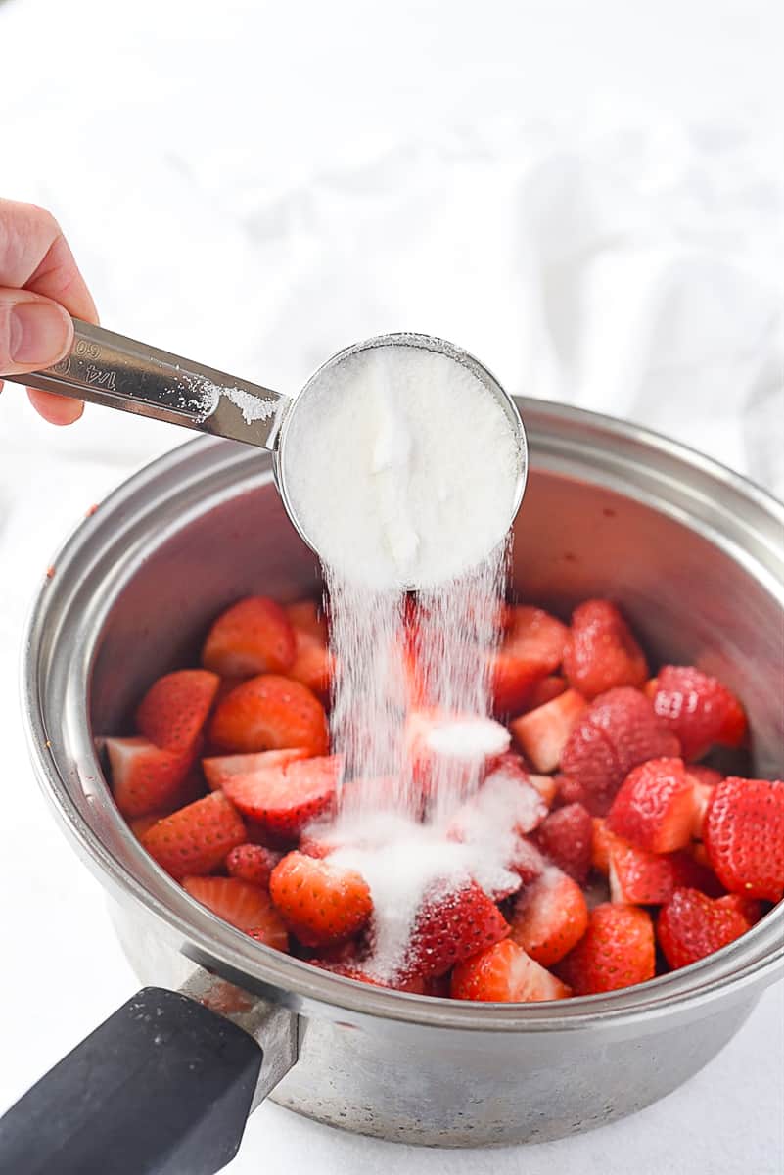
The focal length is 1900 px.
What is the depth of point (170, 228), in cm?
60.7
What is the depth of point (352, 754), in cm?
48.0
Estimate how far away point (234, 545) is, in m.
0.494
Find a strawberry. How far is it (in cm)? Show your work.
Position in the image: (613, 746)
Edges: (571, 799), (648, 700)
Apparent size = √((648 - 571)² + (799 - 700)²) = 125 px
True size ≈ 3.2 cm
Depth = focal length · true size / apparent size = 1900 · 3.2 / 125 = 48.6 cm
